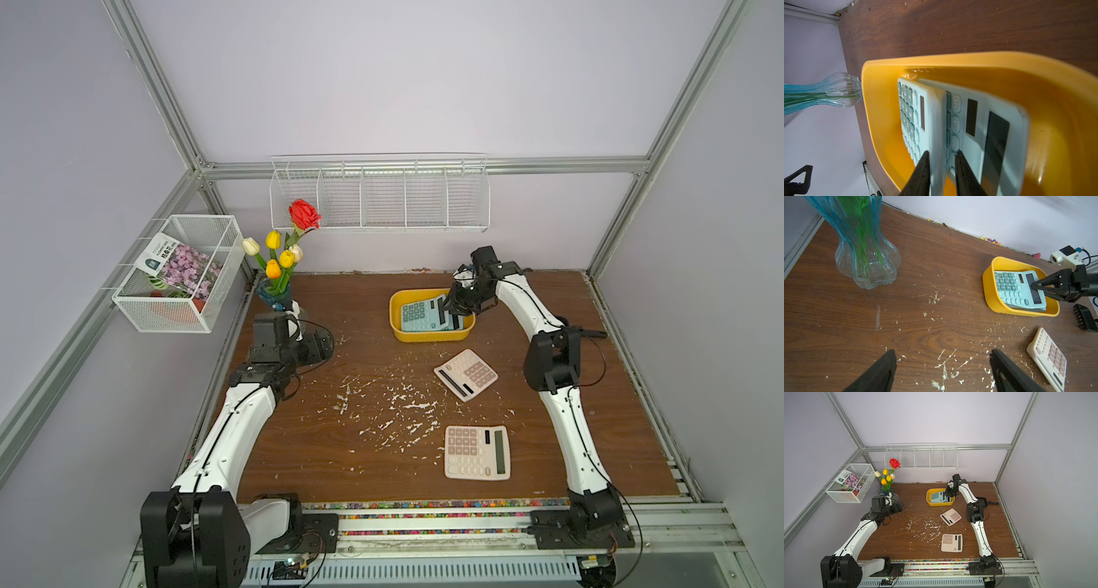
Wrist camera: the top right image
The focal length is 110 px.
end effector line-up move for the calculator at <933, 118> - left 1 centimeter / up 4 centimeters
the storage box at <953, 57> from fingertips, gripper axes - right 1 centimeter / up 8 centimeters / back 1 centimeter
